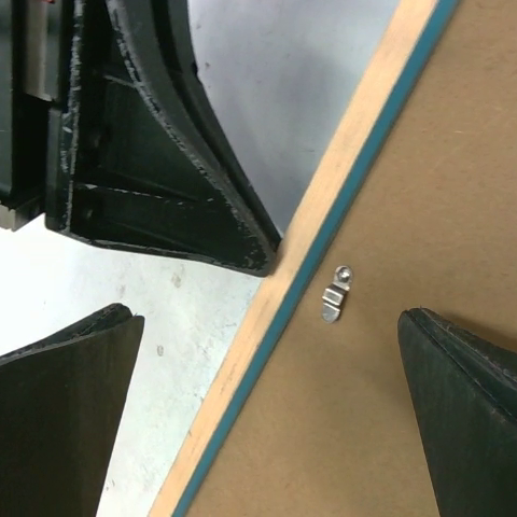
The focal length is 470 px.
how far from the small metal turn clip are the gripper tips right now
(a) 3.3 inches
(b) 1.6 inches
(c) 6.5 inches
(b) 1.6 inches

